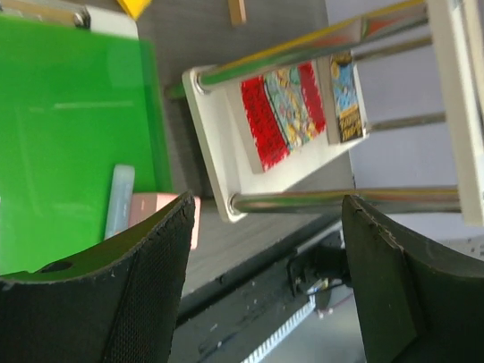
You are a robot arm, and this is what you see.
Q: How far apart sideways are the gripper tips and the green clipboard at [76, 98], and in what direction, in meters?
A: 0.209 m left.
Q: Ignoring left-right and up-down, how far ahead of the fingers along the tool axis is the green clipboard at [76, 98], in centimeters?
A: 19.7 cm.
